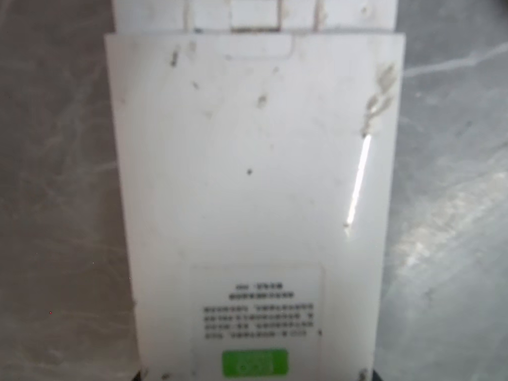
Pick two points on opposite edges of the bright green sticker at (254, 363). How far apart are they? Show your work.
Actual size ≈ 1.4 cm
Edges: (222, 365), (288, 362)
Size in the image = √((288 - 222)² + (365 - 362)²) = 66 px
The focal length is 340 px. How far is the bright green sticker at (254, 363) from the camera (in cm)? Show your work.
Depth = focal length × actual size / size in the image = 340 × 1.4 / 66 = 7.2 cm
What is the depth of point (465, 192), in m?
0.08
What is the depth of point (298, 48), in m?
0.06
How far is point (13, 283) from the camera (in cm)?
11.4
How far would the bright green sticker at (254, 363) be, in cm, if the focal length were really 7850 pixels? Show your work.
Depth = focal length × actual size / size in the image = 7850 × 1.4 / 66 = 166.5 cm
